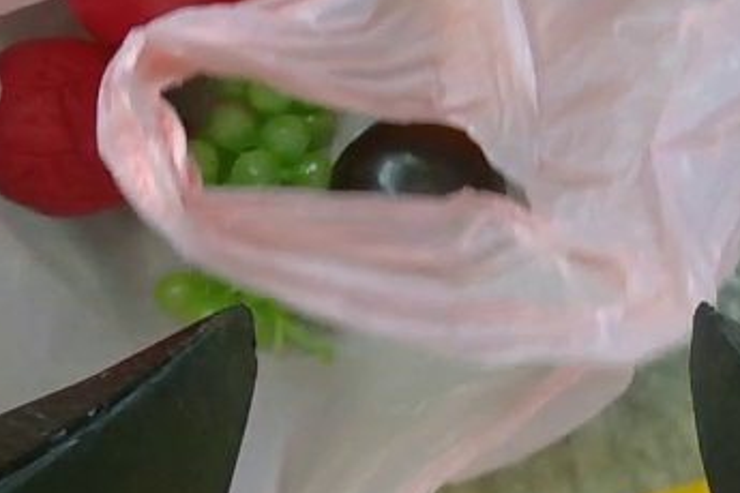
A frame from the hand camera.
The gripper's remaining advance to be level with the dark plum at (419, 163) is one hundred twenty-nine millimetres.
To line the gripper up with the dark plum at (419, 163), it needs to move twenty-three millimetres to the left.
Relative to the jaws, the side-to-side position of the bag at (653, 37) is forty-six millimetres to the right.
